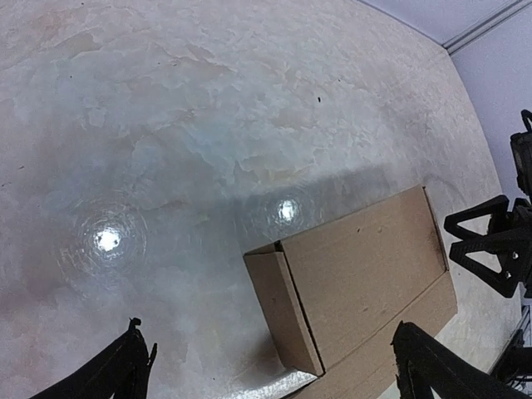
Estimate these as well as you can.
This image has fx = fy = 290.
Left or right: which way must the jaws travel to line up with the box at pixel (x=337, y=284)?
Confirmed: right.

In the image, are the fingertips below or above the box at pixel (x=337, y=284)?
The fingertips appear below the box at pixel (x=337, y=284) in the image.

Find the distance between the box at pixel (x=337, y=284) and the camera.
Maybe 184 mm.

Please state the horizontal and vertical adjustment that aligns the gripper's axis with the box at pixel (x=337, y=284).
The gripper should go 45 mm to the right and 44 mm down.

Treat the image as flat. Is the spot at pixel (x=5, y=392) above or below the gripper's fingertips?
The spot at pixel (x=5, y=392) appears below the gripper's fingertips in the image.

